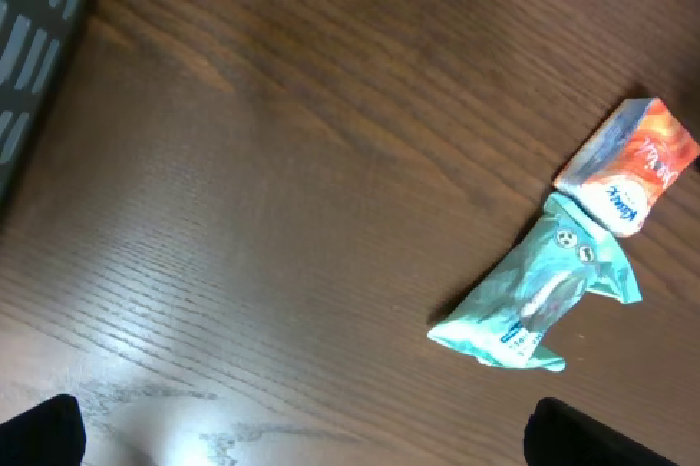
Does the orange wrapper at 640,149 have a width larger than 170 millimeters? No
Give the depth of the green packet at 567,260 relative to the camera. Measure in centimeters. 28.3 centimeters
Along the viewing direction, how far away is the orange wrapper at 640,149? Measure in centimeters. 27.8 centimeters
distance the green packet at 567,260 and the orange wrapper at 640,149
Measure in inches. 3.1 inches
